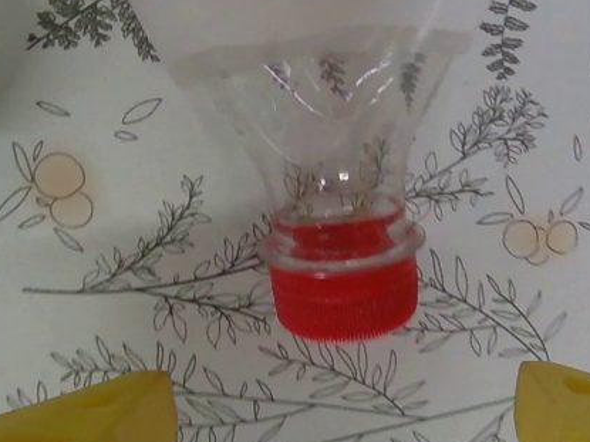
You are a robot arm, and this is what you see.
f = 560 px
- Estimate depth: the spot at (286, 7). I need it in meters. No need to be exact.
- Around 0.09 m.
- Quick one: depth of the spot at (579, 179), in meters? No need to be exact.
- Around 0.13 m.
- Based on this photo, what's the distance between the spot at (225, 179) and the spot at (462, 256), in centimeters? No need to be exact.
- Around 6 cm.
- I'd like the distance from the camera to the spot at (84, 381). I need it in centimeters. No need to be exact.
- Around 13 cm.
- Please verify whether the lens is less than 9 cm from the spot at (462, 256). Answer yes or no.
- No.
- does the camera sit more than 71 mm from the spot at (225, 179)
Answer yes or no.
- Yes.
